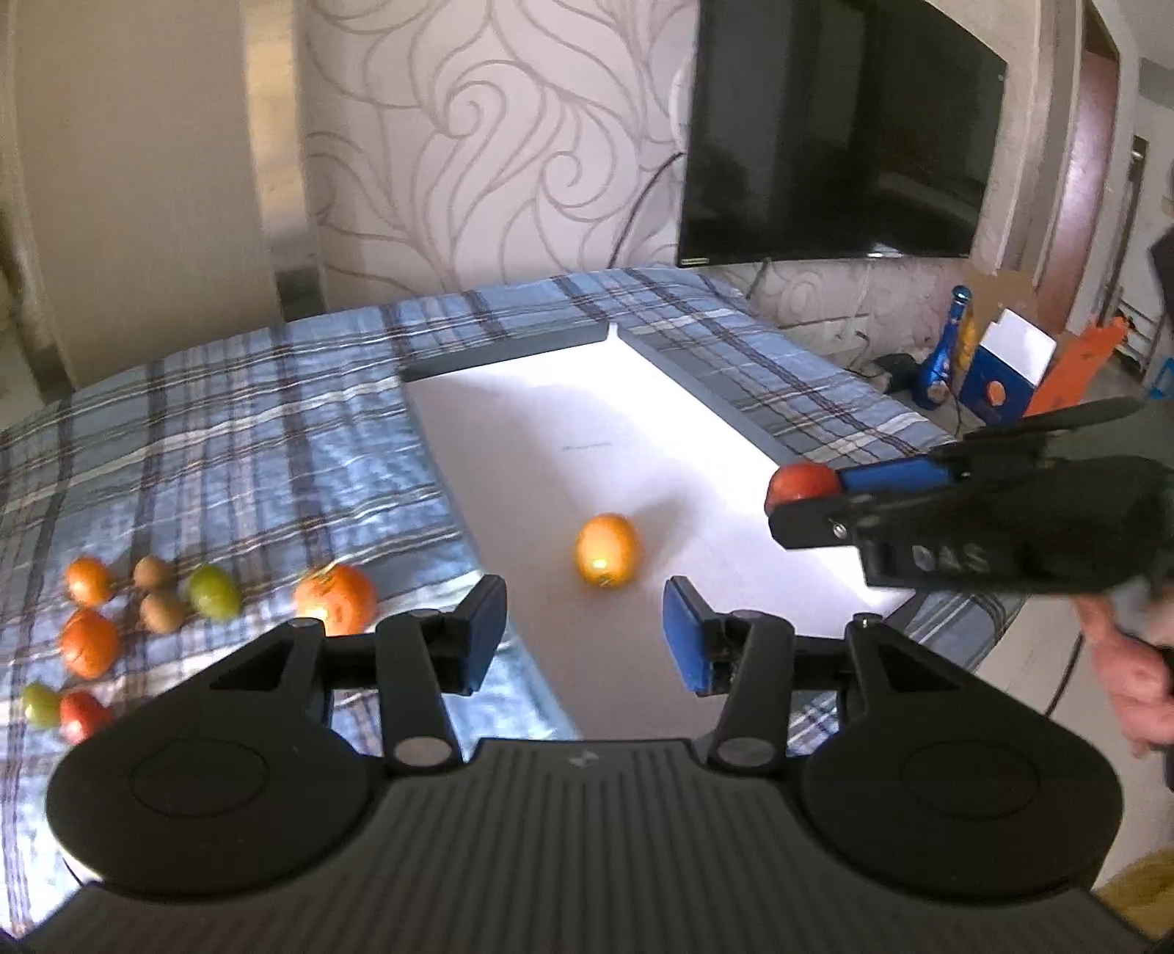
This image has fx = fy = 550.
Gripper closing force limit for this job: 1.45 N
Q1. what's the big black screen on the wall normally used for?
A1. It's normally used for watching shows and videos.

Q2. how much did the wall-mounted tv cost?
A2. Can't tell from the photo.

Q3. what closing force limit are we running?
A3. The closing force limit is 1.45 N.

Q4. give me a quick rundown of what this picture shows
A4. A gripper view over a table with a blue plaid cloth, a white tray with an orange-yellow fruit in it, more small fruits to the left, and a second gripper holding a red item on the right.

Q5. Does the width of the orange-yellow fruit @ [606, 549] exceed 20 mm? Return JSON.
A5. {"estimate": true}

